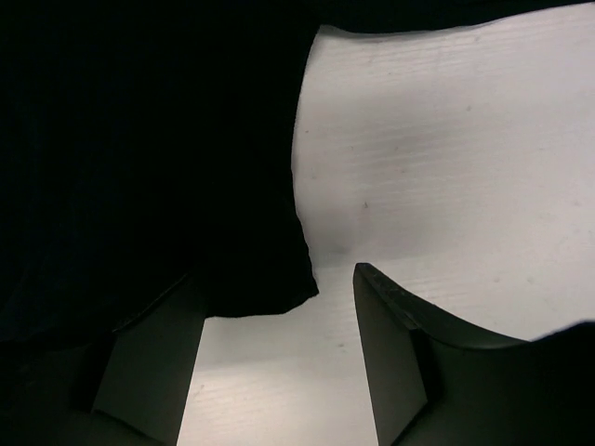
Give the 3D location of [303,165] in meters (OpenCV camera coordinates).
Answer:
(0.004, -0.025, 0.142)

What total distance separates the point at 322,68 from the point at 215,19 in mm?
39

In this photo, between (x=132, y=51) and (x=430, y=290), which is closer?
(x=132, y=51)

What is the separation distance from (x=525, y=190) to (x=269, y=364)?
0.468 feet

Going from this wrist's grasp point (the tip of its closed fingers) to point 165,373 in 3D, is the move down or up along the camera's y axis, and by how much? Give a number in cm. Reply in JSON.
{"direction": "down", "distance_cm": 2.4}

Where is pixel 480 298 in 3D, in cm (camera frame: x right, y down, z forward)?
(9.1, 3.4, 17.6)

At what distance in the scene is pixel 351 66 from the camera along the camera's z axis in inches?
5.07

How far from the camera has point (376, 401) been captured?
11.2cm

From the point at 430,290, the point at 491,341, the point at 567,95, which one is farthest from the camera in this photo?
the point at 430,290

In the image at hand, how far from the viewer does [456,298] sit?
0.17m

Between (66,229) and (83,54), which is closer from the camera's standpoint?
(83,54)

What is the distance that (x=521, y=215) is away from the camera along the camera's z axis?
159 millimetres

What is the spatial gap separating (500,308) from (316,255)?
0.328ft

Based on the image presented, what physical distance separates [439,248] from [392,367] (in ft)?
0.28

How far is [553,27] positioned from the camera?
130 millimetres

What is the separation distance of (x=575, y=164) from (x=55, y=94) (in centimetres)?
20.3

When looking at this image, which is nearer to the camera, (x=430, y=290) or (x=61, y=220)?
(x=61, y=220)

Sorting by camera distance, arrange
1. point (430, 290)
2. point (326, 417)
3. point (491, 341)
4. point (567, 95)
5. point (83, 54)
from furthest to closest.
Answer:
point (326, 417) > point (430, 290) > point (567, 95) > point (83, 54) > point (491, 341)

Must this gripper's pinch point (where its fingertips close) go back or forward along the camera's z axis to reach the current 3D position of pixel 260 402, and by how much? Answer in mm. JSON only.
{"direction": "forward", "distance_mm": 42}

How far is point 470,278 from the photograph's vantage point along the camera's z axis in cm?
17.1

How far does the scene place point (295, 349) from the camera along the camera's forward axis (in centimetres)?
17.9

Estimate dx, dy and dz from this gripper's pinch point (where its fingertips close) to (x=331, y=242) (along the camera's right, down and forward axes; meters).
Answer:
(0.021, -0.011, 0.007)

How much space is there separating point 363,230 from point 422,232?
0.087 ft

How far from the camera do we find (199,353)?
174 mm

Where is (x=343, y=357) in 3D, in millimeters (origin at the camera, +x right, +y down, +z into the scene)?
(25, 65, 184)

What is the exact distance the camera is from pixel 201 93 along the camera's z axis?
0.412 ft

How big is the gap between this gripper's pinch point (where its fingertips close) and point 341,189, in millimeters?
41
